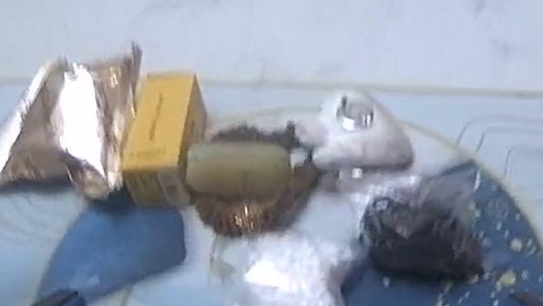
Depth reading at the plastic packet near [415, 224], in cm? Leave out the unit.
Answer:
27.8
Give me the width of the plastic packet near [415, 224], please. Use cm. Leave out the unit.
Answer:
4.9
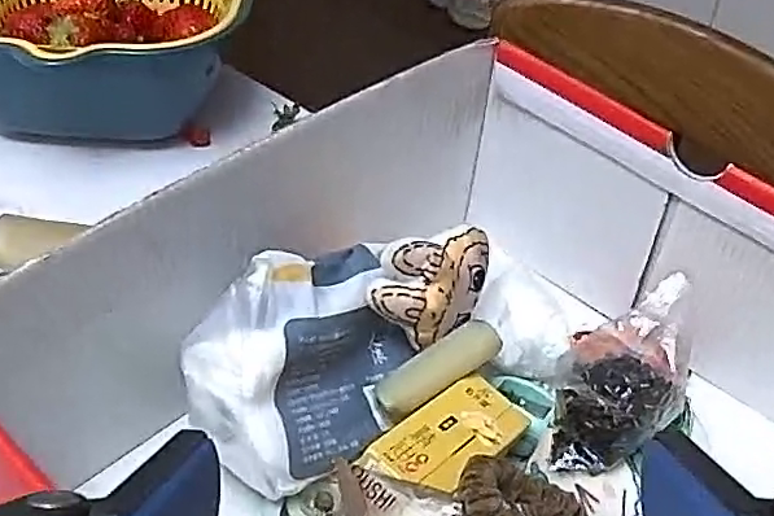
Depth reading at the brown scrunchie, in cm? Leave out the unit.
Answer:
29.4
Give me the width of the plush charm near [445, 269], please. Use cm. Leave out the unit.
Answer:
5.0
